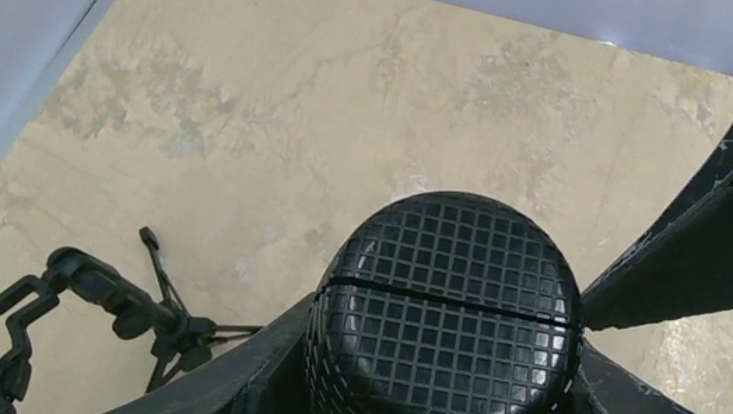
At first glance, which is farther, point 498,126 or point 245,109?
point 245,109

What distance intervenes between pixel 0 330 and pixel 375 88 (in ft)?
1.193

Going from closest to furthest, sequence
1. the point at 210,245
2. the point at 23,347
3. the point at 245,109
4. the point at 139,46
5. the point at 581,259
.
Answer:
the point at 23,347, the point at 581,259, the point at 210,245, the point at 245,109, the point at 139,46

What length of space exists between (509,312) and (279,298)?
16.81 inches

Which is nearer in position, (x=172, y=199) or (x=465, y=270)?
(x=465, y=270)

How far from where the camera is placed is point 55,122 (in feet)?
1.964

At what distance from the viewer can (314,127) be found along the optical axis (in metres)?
0.563

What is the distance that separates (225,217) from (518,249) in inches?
18.40

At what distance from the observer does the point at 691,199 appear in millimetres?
157

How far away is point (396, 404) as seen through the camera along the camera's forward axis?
87 mm

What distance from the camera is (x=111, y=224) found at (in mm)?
547

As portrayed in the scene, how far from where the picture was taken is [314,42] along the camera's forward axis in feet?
1.988

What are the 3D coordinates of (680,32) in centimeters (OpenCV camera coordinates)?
(30.5, -17.0, 54.4)

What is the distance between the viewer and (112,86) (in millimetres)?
609

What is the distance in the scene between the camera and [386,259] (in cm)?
9.2

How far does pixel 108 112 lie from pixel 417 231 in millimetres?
566

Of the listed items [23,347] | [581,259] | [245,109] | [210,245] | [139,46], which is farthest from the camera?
[139,46]

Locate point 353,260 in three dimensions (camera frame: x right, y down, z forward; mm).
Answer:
(-2, 8, 93)

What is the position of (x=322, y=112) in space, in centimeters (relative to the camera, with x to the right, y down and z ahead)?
(-3.8, -8.7, 56.9)

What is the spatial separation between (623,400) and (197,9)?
25.04 inches

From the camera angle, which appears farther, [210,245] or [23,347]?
[210,245]

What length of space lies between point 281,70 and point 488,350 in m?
0.542

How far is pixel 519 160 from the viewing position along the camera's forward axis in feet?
1.721
